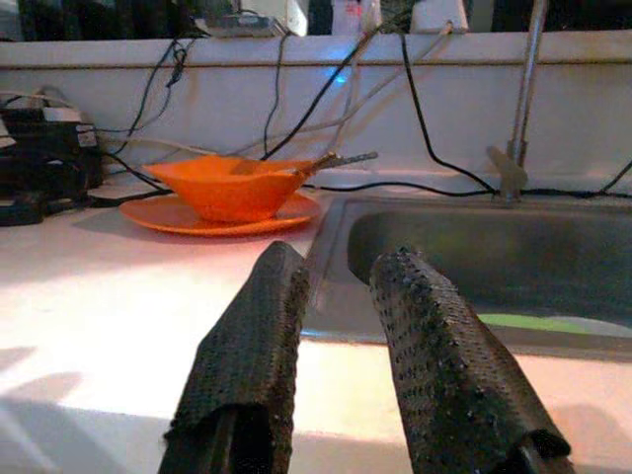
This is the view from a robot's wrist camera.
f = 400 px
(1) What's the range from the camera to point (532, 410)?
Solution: Approximately 56 mm.
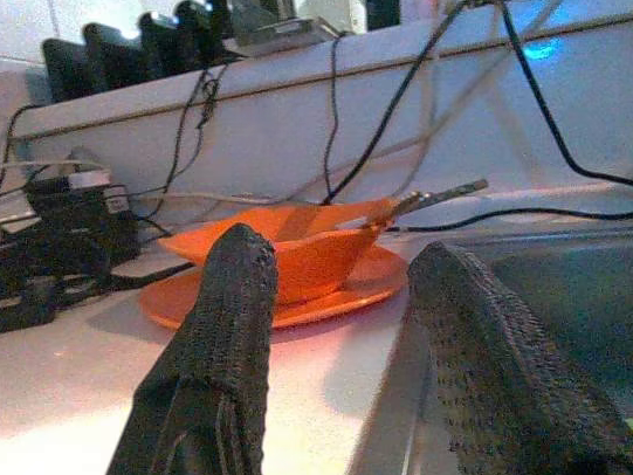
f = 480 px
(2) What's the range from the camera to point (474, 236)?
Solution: Approximately 503 mm.
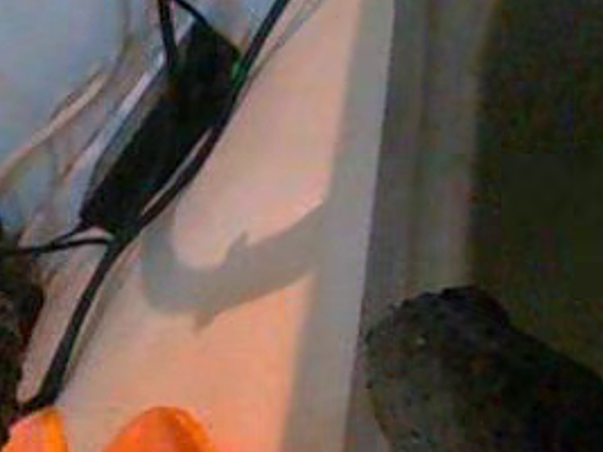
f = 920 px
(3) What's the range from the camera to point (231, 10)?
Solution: Approximately 498 mm.
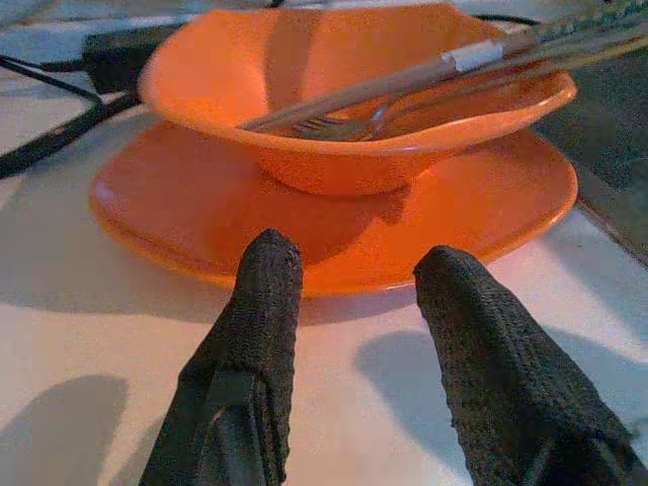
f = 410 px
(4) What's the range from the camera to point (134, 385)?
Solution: Approximately 143 mm.
